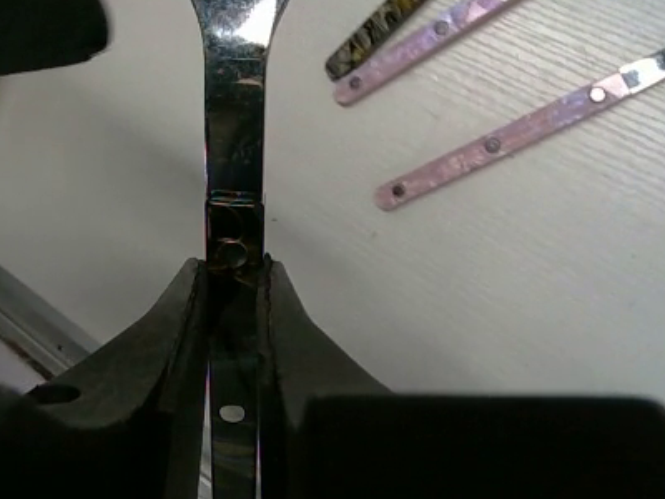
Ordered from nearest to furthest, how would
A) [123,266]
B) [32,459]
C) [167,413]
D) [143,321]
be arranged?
[32,459], [167,413], [143,321], [123,266]

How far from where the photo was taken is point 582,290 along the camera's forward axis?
0.295 metres

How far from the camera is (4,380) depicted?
37.8 cm

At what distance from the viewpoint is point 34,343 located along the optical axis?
37.5 centimetres

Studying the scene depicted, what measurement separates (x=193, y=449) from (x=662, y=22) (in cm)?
27.4

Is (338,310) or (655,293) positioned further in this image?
(338,310)

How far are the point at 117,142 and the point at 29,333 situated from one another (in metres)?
0.128

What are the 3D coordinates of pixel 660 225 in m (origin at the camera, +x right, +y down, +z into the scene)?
(0.136, -0.011, 0.286)

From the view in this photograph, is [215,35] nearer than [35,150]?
Yes

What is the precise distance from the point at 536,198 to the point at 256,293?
0.198m

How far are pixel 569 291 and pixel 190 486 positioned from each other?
24.1cm

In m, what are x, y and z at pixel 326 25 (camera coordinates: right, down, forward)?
(-0.003, -0.110, 0.316)

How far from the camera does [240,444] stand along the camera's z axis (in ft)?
0.466

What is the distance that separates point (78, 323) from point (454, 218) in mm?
217

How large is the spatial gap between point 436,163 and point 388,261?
0.052 meters

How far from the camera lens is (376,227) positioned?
31.7 cm

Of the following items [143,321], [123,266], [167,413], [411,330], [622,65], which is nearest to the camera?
[167,413]

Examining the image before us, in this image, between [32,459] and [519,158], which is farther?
[519,158]

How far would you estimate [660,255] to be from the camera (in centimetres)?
28.6

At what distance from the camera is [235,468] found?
0.144m

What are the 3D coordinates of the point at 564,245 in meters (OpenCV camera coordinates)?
(0.100, -0.002, 0.296)

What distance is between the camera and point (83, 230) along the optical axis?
361 mm

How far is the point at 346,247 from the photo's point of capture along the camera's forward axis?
321mm
